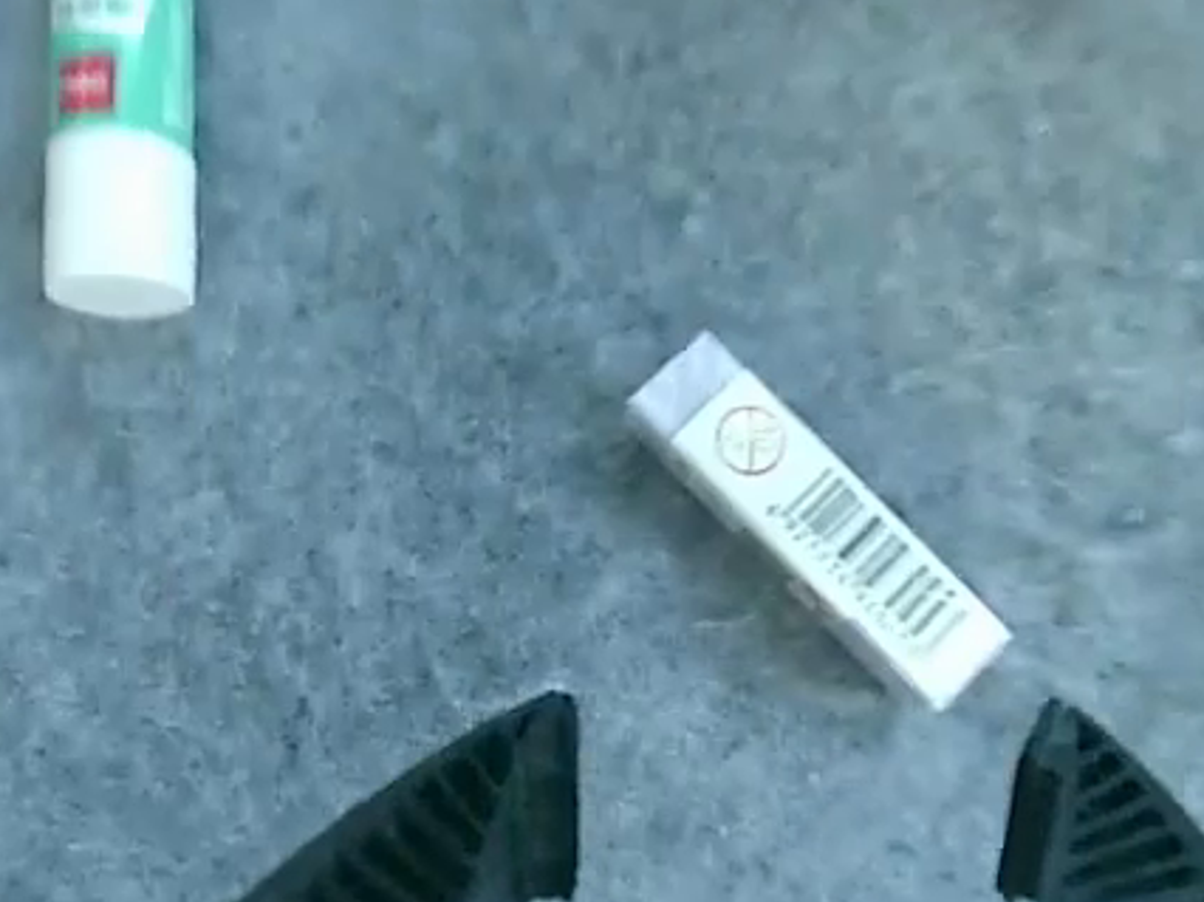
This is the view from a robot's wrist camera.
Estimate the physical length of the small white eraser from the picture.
60 millimeters end to end.
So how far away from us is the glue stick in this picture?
It's 177 millimeters away.
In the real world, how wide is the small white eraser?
16 millimeters or so.
